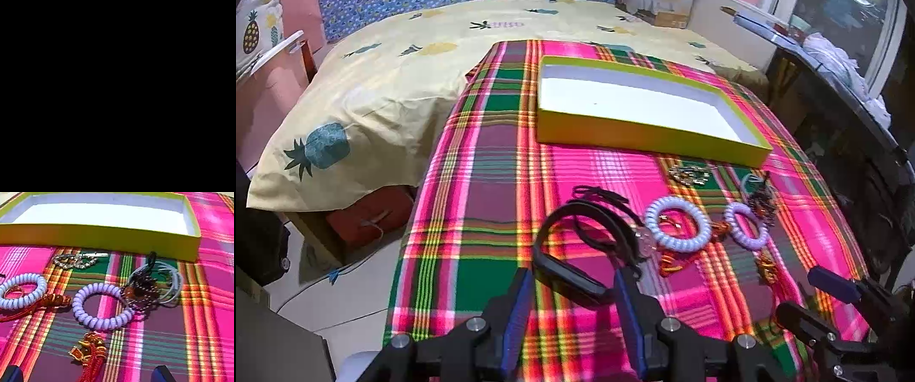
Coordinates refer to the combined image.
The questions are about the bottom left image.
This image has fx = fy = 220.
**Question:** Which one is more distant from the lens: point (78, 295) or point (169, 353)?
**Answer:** point (78, 295)

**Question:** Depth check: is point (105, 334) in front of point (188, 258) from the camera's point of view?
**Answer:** yep

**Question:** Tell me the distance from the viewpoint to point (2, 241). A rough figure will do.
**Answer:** roughly 264 mm

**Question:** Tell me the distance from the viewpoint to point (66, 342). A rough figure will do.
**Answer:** roughly 162 mm

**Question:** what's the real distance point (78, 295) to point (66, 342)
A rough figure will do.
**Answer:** roughly 46 mm

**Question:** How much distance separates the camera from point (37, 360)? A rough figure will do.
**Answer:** roughly 147 mm

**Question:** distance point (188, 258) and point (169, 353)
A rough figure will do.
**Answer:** roughly 126 mm

